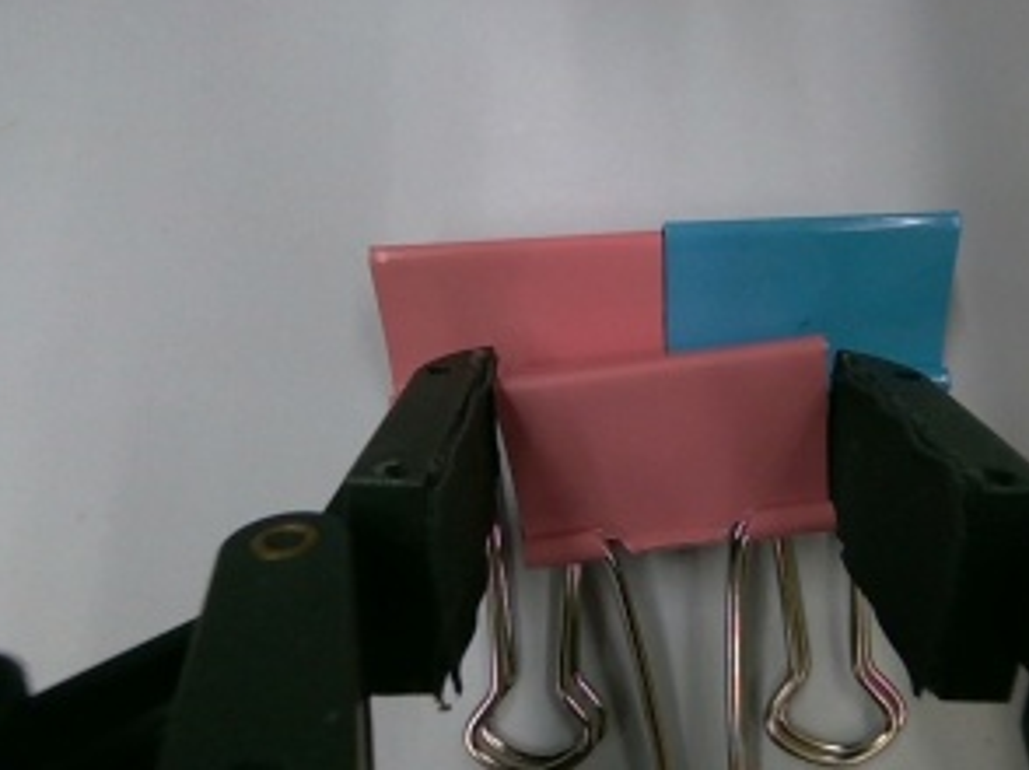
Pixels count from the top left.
Question: the pink clip at pixel [666, 446] broader than 0.04 m
Answer in JSON.
Answer: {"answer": false}

Question: how long is the pink clip at pixel [666, 446]
Give it in meters. Answer in JSON.
Answer: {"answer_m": 0.04}

